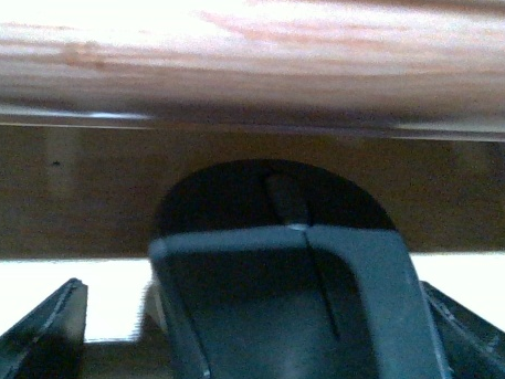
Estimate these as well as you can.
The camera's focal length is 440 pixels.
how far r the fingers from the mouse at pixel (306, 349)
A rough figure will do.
Approximately 3 cm
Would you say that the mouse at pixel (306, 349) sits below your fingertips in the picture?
Yes
